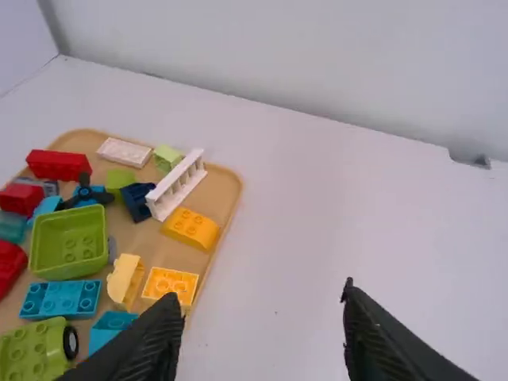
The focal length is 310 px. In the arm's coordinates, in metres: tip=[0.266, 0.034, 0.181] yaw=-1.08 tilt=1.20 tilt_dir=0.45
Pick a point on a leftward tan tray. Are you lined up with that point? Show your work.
Leftward tan tray: pixel (226, 188)
Going straight down, the gripper lands: below the picture
Error right in the picture ≈ -0.024 m
Error up in the picture ≈ 0.243 m
Picture right, in the arm's axes = (cos(yaw), sin(yaw)) = (cos(-1.08), sin(-1.08)) = (0.471, -0.882)
Picture up, in the arm's axes = (-sin(yaw), cos(yaw)) = (0.882, 0.471)
Move = error right × picture right + error up × picture up = -0.024 × (0.471, -0.882) + 0.243 × (0.882, 0.471) = (0.203, 0.136) m
Target = tip + move = (0.266, 0.034) + (0.203, 0.136) = (0.469, 0.170) m
Length of the move = √(0.203² + 0.136²) = 0.244 m
Lined up (within 0.02 m)? 0.244 ≥ 0.02, so no
